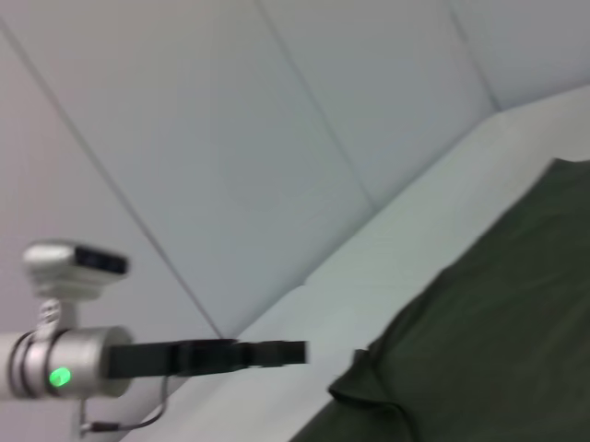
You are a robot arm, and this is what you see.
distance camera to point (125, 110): 87 cm
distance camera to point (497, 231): 70 cm
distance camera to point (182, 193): 91 cm
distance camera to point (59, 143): 82 cm
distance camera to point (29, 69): 80 cm
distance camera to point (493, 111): 123 cm
